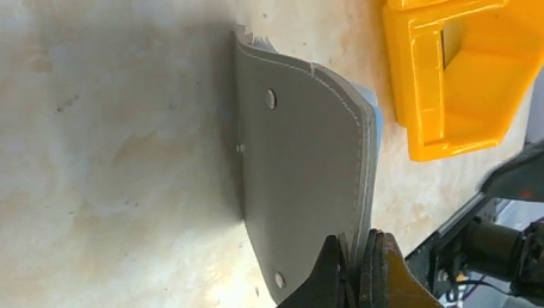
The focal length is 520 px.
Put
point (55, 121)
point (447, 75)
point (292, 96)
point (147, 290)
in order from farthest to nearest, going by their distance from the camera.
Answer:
point (447, 75), point (147, 290), point (55, 121), point (292, 96)

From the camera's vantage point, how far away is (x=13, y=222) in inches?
7.53

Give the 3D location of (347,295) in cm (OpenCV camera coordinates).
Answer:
(1.5, 2.9, 10.3)

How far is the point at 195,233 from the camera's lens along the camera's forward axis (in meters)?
0.26

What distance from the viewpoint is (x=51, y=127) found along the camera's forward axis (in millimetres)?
194

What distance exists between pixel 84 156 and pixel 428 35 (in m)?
0.21

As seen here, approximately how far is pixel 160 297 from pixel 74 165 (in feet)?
0.26

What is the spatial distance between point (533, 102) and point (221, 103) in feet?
2.28

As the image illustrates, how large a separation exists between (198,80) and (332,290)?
15.8 cm

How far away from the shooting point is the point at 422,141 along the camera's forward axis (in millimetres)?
358

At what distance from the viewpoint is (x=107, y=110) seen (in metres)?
0.21

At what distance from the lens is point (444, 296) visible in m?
0.57

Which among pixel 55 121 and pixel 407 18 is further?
pixel 407 18

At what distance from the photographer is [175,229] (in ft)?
0.81

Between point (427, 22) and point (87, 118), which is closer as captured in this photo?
point (87, 118)

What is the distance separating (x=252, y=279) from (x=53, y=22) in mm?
172

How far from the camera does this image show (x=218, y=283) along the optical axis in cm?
27.7

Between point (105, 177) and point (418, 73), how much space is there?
20.3 centimetres

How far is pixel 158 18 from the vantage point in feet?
0.71

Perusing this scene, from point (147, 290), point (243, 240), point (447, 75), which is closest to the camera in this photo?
point (147, 290)

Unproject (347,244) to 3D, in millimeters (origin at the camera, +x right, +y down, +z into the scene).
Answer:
(19, 22, 126)

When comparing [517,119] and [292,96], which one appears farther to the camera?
[517,119]

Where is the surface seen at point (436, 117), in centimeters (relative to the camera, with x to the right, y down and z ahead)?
(11.5, -2.6, 34.9)
